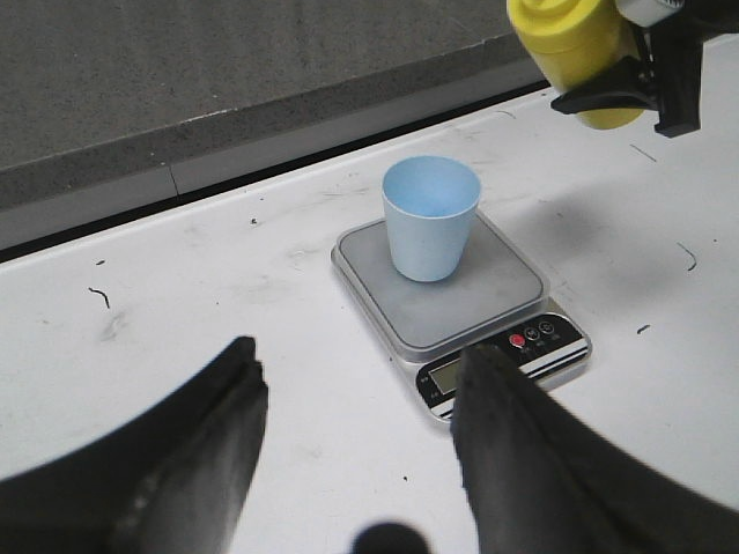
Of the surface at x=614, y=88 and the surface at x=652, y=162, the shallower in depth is the surface at x=614, y=88.
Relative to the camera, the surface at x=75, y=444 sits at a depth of 42 cm.
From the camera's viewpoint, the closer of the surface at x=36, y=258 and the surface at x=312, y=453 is the surface at x=312, y=453.
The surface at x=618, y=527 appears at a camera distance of 7 cm.
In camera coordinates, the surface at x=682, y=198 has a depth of 59 cm.
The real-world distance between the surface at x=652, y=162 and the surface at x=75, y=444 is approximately 62 cm.
